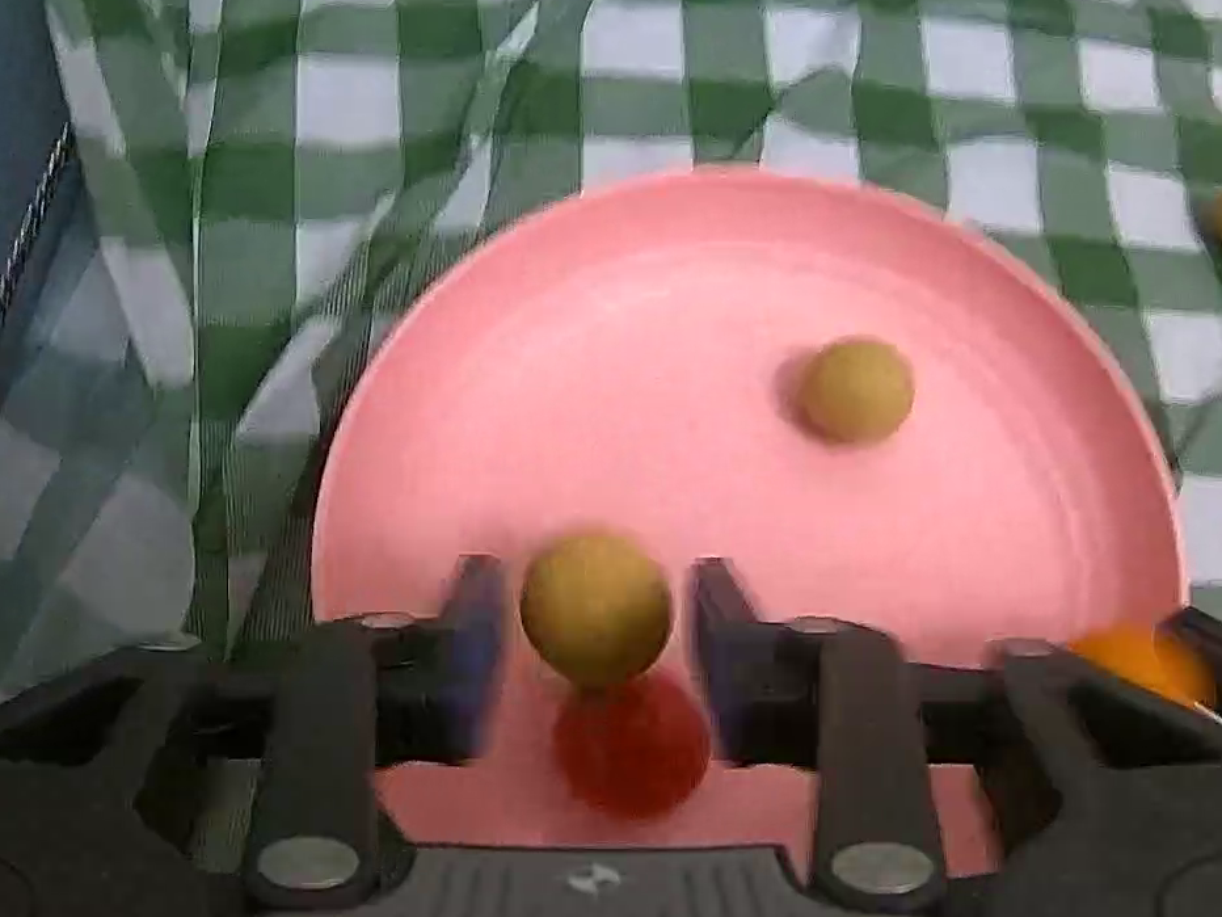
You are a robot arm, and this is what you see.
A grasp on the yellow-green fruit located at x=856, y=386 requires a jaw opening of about 28 mm.
